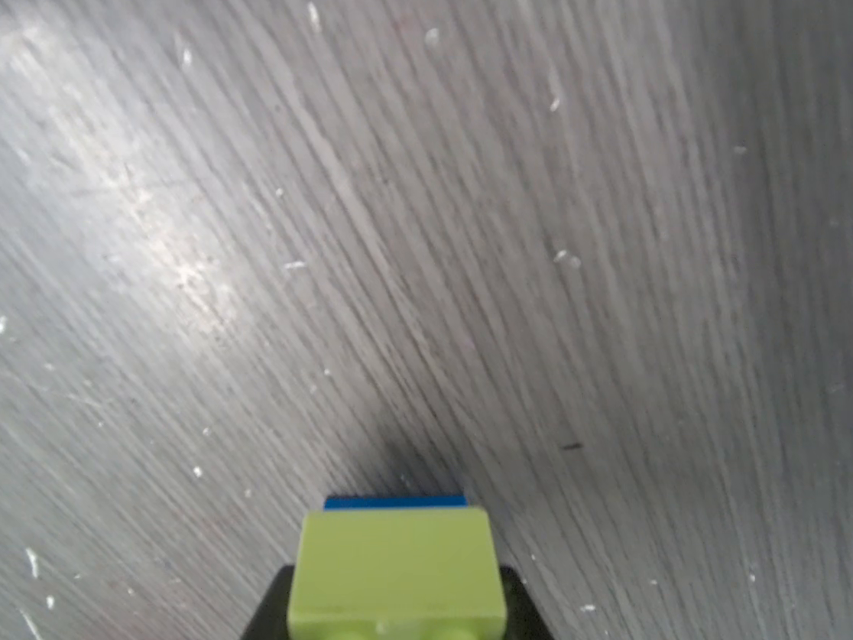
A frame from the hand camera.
<question>L/R offset to the yellow-green brick at (399, 614) from the tips?</question>
<answer>2mm to the left</answer>
